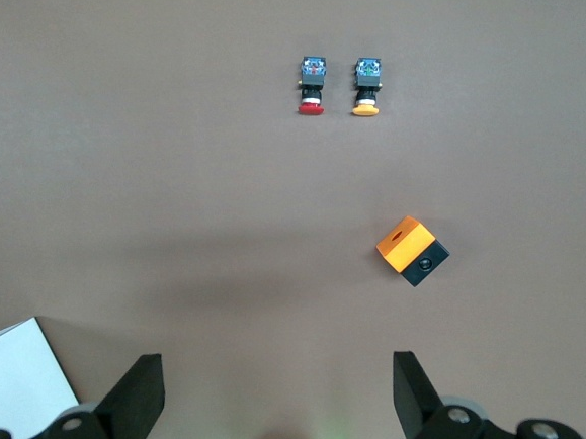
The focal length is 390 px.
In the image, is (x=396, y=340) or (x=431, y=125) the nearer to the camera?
(x=431, y=125)

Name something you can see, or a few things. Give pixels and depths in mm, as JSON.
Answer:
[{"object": "red-capped button", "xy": [312, 85], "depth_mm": 569}, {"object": "orange block", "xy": [413, 250], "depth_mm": 554}, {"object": "yellow-capped button", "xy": [367, 85], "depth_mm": 562}]

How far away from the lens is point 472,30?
569mm

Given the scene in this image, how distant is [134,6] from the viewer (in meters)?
0.59

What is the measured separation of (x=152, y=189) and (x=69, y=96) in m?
0.19

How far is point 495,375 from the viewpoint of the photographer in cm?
65.7

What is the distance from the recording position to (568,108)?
0.58 metres

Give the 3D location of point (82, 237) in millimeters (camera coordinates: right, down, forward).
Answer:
(-346, 29, 650)

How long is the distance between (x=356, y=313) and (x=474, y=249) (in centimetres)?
21.7

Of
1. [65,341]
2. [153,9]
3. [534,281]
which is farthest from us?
[65,341]

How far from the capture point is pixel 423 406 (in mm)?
113

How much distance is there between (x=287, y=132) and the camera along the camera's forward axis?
1.991 feet

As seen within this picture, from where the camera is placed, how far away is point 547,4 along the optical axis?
558mm

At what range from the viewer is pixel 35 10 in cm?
59.6

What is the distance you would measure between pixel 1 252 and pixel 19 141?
18.9cm

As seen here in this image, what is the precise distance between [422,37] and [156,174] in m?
0.46

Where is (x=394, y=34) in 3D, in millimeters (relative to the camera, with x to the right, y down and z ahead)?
(151, -276, 575)

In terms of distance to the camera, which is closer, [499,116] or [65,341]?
[499,116]
